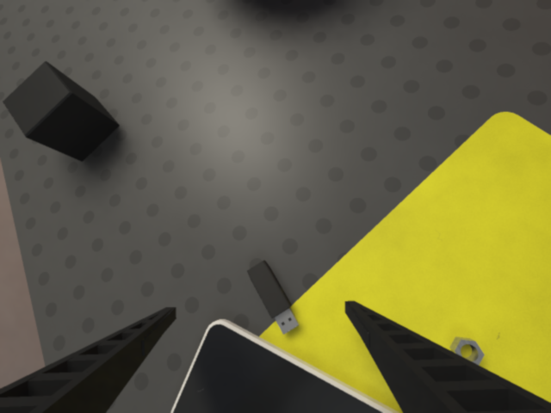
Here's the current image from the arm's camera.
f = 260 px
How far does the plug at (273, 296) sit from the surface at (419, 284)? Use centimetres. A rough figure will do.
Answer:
9 centimetres
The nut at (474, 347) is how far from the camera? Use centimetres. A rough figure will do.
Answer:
14 centimetres
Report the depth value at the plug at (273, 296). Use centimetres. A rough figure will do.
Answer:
17 centimetres
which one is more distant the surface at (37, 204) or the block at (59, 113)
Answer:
the surface at (37, 204)
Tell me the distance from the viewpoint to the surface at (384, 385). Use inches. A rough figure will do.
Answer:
6 inches
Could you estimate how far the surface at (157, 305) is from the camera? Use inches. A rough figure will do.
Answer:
8 inches
